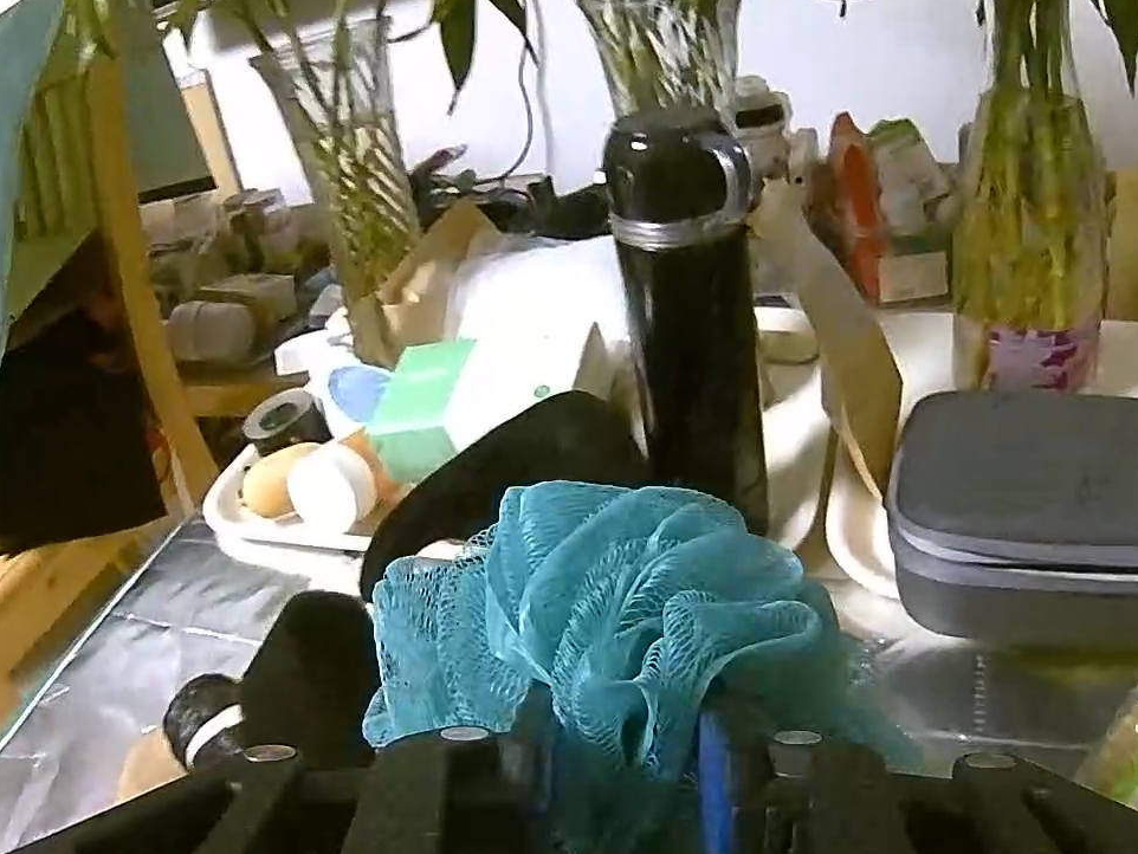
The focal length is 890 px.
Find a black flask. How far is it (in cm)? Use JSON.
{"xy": [677, 169], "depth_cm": 37.1}
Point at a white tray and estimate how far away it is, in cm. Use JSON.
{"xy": [861, 511], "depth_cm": 49.6}
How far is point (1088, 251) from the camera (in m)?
0.495
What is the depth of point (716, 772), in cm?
9.7
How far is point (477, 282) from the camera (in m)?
0.655
